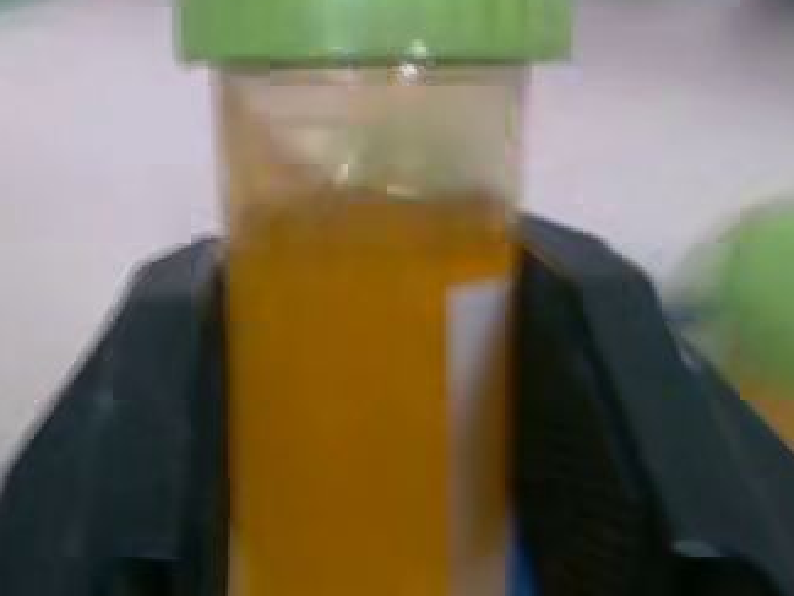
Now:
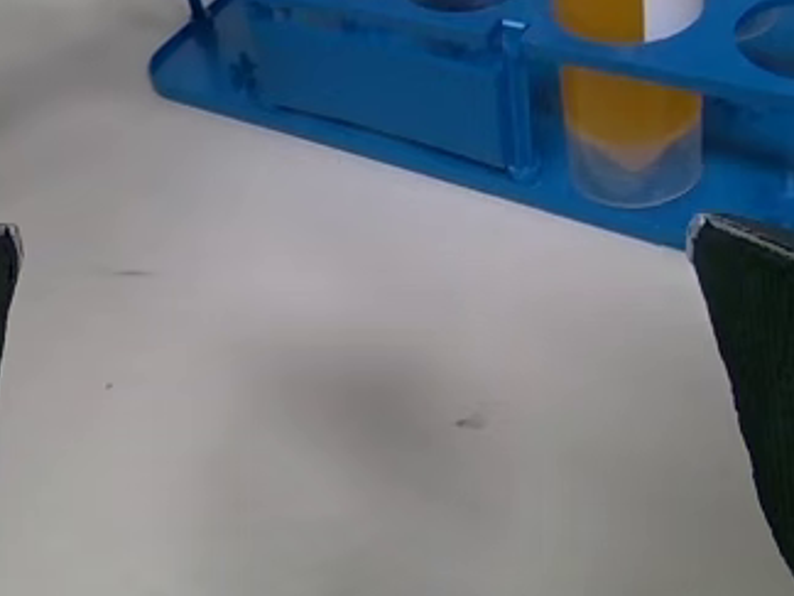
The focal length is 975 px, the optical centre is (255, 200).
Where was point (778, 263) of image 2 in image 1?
on the gripper
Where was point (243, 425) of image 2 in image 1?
out of view
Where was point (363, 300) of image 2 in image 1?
out of view
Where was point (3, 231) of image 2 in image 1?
on the gripper
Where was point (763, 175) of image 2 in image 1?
out of view
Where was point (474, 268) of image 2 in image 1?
out of view
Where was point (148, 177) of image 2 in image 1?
out of view
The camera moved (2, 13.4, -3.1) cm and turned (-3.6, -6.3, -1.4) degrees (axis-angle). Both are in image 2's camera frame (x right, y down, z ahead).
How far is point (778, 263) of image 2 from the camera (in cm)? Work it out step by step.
Match in image 1: it moves with the camera, so can't triangulate
Estimated depth ~ 8.4 cm
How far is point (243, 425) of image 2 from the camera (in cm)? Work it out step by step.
Match in image 1: out of view, so can't triangulate
Estimated depth ~ 18.1 cm
